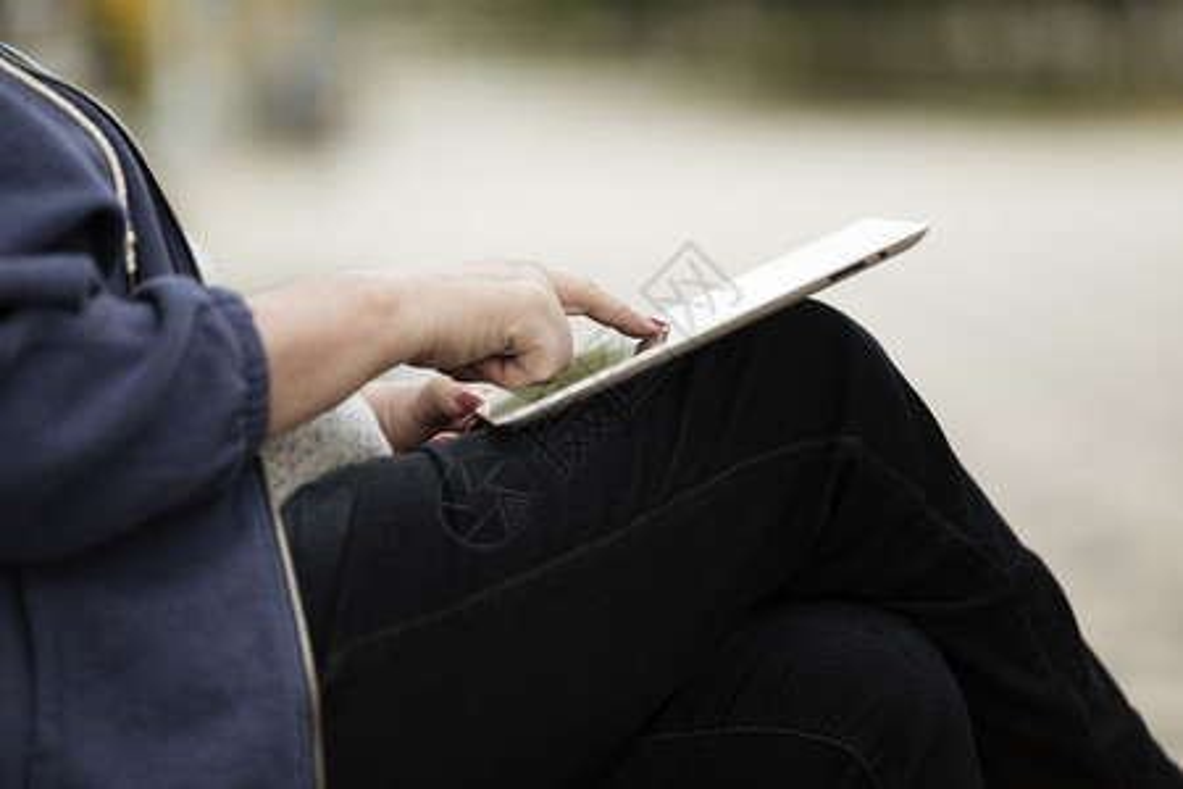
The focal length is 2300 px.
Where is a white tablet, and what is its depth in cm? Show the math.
Pixel: (711, 314)
Edge pixels: (485, 419), (921, 224)
Size in the image = √((921 - 485)² + (419 - 224)²) = 478 px
True size ≈ 23.5 cm
Depth = focal length × true size / size in the image = 2300 × 23.5 / 478 = 113.1 cm
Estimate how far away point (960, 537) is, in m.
1.168
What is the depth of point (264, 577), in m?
1.018
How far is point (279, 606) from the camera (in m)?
1.015
